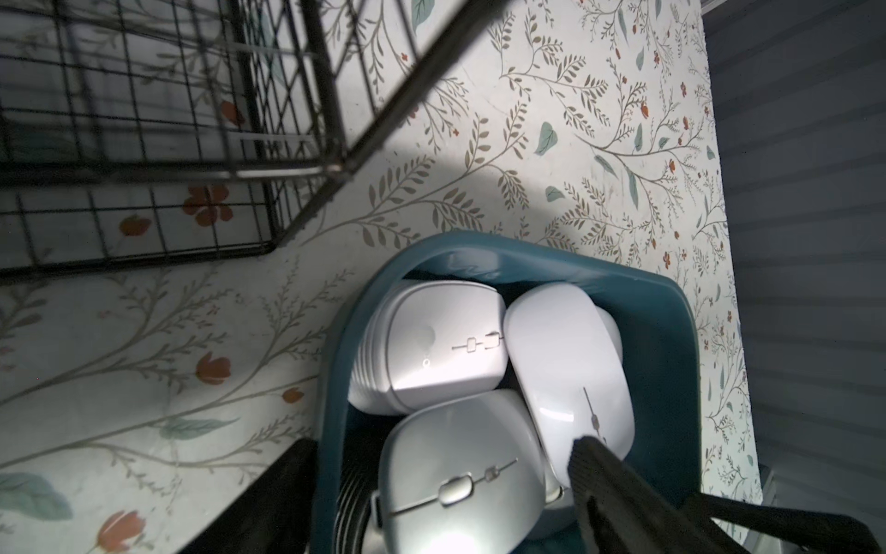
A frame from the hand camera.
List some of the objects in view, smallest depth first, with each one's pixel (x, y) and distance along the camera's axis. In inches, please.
white computer mouse: [427, 344]; 4.7 in
white computer mouse: [565, 360]; 5.7 in

